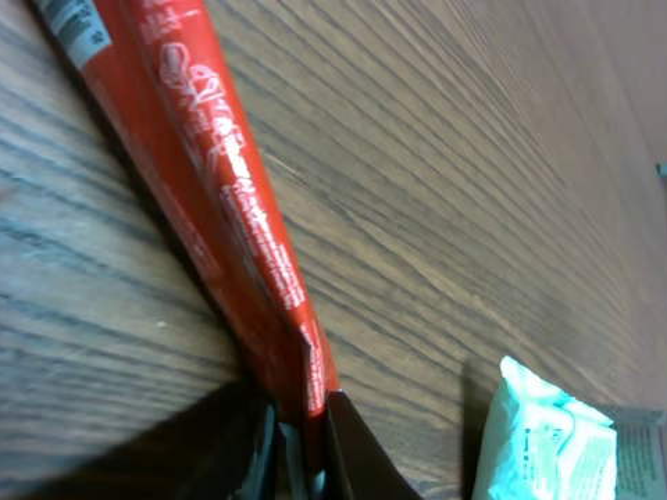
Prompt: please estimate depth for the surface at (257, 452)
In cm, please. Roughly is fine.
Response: 7cm

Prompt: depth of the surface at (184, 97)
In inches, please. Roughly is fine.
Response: 3in

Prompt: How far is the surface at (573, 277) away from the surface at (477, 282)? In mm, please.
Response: 142mm

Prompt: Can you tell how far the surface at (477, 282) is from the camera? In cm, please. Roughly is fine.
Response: 20cm

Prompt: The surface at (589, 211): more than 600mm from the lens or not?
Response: No

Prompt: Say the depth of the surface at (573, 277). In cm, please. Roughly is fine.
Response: 30cm

